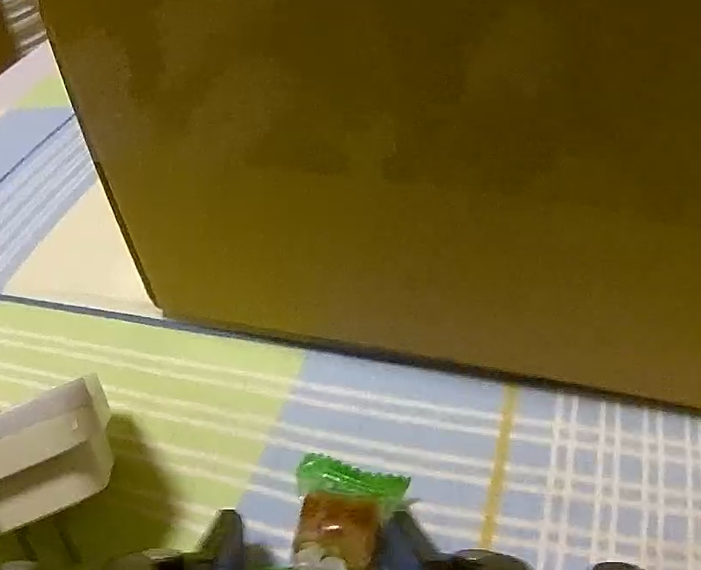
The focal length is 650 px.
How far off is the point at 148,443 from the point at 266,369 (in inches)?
1.84

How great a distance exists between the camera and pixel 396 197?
0.166m

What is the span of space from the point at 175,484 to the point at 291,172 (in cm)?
9.8

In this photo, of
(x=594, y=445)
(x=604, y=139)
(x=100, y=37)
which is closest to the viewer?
(x=604, y=139)

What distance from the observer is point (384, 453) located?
0.187 meters

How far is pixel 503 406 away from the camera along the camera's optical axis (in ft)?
0.643

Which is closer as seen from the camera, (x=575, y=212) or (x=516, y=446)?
(x=575, y=212)

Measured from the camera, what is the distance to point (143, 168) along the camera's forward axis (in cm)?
18.7

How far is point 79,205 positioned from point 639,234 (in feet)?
0.856

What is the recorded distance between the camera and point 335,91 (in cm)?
14.9

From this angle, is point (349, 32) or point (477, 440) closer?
point (349, 32)

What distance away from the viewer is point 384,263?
7.23 inches

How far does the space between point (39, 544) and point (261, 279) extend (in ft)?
0.357

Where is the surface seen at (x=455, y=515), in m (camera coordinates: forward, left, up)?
(0.170, -0.030, -0.063)

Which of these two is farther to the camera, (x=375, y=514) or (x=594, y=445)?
(x=594, y=445)

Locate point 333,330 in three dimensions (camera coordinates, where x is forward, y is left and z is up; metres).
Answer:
(0.212, 0.006, -0.015)

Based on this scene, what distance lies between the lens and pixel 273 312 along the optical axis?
21.4cm

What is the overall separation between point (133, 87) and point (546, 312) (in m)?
0.130

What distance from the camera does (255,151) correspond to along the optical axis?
6.66 inches

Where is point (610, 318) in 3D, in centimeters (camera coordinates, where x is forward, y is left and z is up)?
(17.0, -7.2, -0.8)

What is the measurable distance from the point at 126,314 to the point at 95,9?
0.416ft

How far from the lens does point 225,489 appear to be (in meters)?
0.182

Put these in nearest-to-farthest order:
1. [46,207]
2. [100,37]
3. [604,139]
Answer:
[604,139], [100,37], [46,207]
